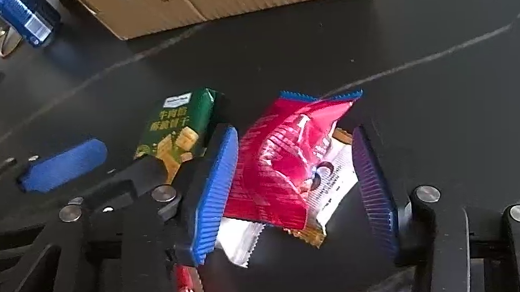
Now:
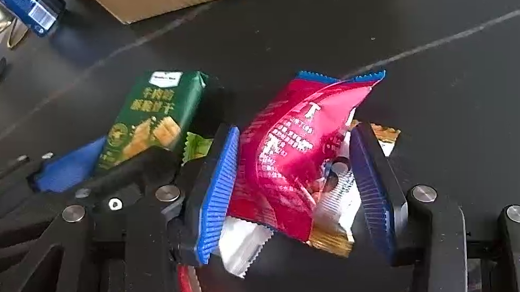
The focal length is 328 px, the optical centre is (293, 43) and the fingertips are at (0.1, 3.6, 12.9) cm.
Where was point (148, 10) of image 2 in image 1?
[145, 28]
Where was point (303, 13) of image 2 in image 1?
[290, 35]
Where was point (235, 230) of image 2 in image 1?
[233, 225]
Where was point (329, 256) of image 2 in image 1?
[307, 246]
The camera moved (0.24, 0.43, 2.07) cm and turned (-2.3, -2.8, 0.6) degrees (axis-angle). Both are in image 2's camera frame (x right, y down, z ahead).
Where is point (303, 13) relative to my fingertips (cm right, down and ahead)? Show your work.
Same point in image 1: (290, 35)
Lens distortion: small
Without the rotation = (290, 35) rotated by (2.3, 2.8, -0.6) degrees = (306, 22)
Parallax in y = 22 - 13 = 9 px, too small to triangulate
Depth: about 19.1 cm
Right of the camera = (x - centre x) * depth / focal length = (303 - 293) * 19.1 / 328 = 0.6 cm
Down from the camera = (y - centre y) * depth / focal length = (13 - 43) * 19.1 / 328 = -1.7 cm
From the fingertips = (right, down, depth) - fingertips = (0.6, -1.7, 19.1) - (0.1, 3.6, 12.9) = (0.5, -5.3, 6.2) cm
Between the fingers? no
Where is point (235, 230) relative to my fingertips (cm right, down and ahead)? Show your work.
Same point in image 1: (233, 225)
Lens distortion: too large to triangulate
Depth: about 11.9 cm
Right of the camera: about -2.4 cm
Down from the camera: about 7.8 cm
From the fingertips = (right, down, depth) - fingertips = (-2.4, 7.8, 11.9) - (0.1, 3.6, 12.9) = (-2.5, 4.2, -1.0) cm
Between the fingers? no
